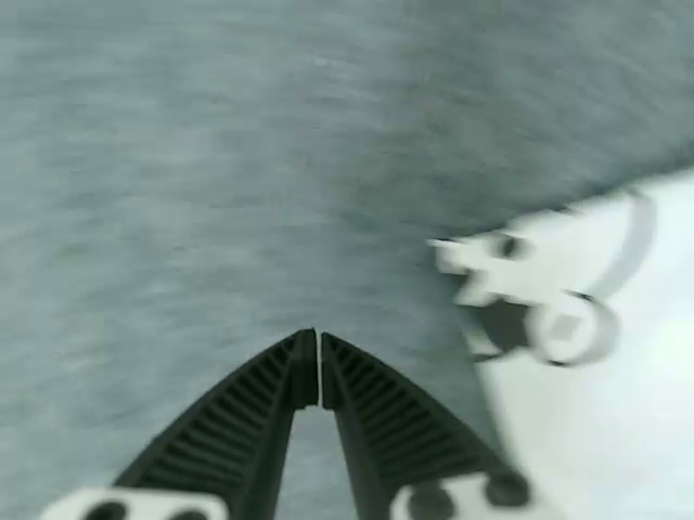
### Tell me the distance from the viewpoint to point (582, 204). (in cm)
19.9 centimetres.

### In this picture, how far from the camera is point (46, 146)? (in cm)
21.4 centimetres.

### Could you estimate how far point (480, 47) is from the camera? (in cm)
20.7 centimetres.

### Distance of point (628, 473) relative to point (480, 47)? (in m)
0.181 metres.

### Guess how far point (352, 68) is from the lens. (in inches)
8.2 inches.

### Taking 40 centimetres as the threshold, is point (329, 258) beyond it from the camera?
No.

